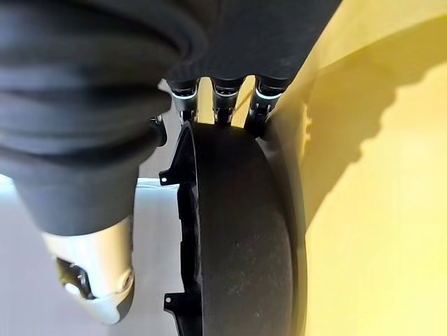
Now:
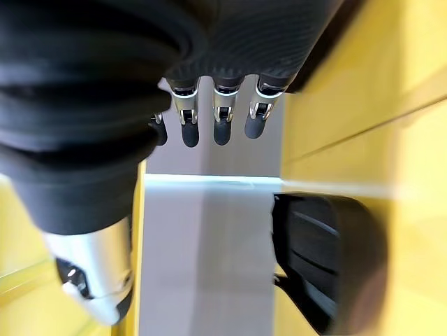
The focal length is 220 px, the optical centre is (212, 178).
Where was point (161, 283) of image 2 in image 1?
[56, 318]
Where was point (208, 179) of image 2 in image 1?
hidden
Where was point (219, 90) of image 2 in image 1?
on the gripper
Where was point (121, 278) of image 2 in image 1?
on the gripper
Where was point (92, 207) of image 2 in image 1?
on the gripper
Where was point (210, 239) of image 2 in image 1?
hidden
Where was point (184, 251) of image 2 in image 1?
hidden
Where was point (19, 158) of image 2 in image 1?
on the gripper
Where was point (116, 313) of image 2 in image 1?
on the gripper
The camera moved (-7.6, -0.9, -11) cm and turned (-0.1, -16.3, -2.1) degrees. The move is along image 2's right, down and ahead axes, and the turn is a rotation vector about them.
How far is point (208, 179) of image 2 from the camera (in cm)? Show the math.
Match in image 1: hidden, so can't triangulate
Depth by eye: about 83.8 cm
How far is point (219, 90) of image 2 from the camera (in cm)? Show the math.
Match in image 1: it moves with the camera, so can't triangulate
Depth by eye: about 15.3 cm
